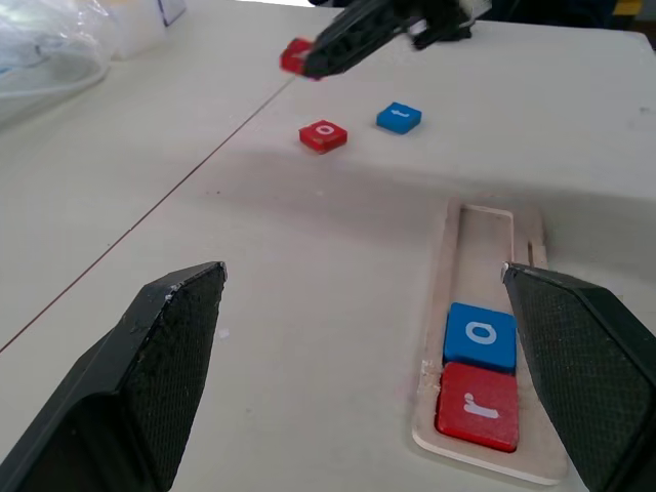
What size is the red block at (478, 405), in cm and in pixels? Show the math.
Actual span ≈ 3.3 cm
Edge pixels: (439, 397), (518, 415)
Apparent span = √((518 - 439)² + (415 - 397)²) = 81 px
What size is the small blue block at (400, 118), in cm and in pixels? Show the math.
Actual span ≈ 3.4 cm
Edge pixels: (381, 112), (417, 125)
Apparent span = √((417 - 381)² + (125 - 112)²) = 38 px
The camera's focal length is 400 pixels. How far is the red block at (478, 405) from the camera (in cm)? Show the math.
Distance = focal length · actual span / apparent span = 400 · 3.3 / 81 = 16.3 cm
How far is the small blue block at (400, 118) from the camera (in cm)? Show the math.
Distance = focal length · actual span / apparent span = 400 · 3.4 / 38 = 35.8 cm
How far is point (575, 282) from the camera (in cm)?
8.0
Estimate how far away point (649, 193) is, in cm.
28.8
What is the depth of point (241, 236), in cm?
25.5
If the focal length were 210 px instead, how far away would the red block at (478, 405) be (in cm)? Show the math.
Distance = focal length · actual span / apparent span = 210 · 3.3 / 81 = 8.6 cm
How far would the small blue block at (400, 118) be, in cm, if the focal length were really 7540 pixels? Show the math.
Distance = focal length · actual span / apparent span = 7540 · 3.4 / 38 = 674.6 cm
